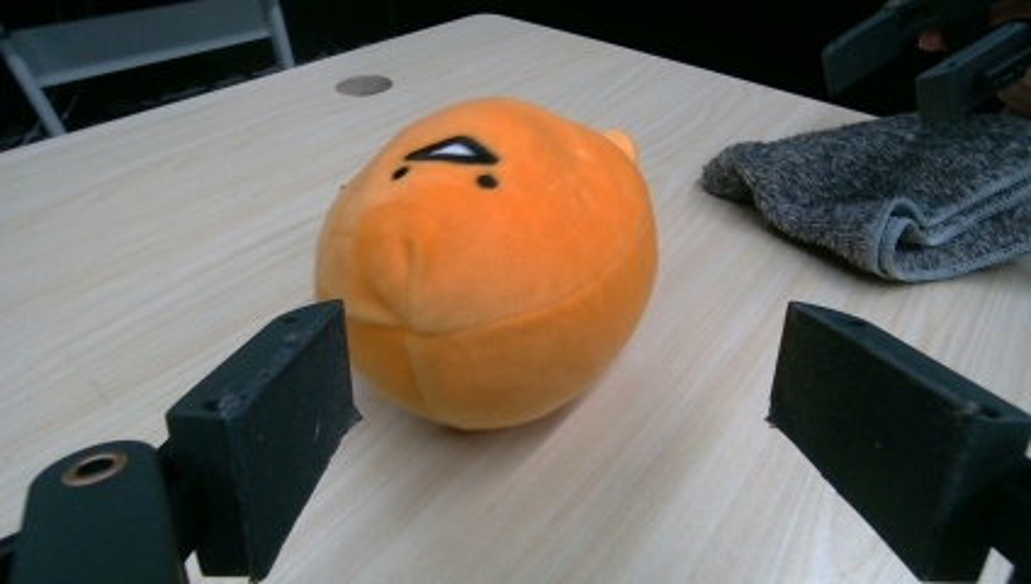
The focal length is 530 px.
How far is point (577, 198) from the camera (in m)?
0.161
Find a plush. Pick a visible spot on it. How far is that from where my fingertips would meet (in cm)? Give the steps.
Where the fingertips would meet: pixel (560, 327), depth: about 11.4 cm
Plush: pixel (487, 261), depth: about 14.3 cm
Forward = object depth - fingertip depth = 14.3 - 11.4 = 2.9 cm
Right of the fingertips: about -1.7 cm
Down from the fingertips: about -1.6 cm
Total distance = sqrt(forward^2 + right^2 + down^2) = sqrt(2.9^2 + (-1.7)^2 + (-1.6)^2) = 3.7 cm
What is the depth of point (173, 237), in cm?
30.2
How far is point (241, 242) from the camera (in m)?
0.300
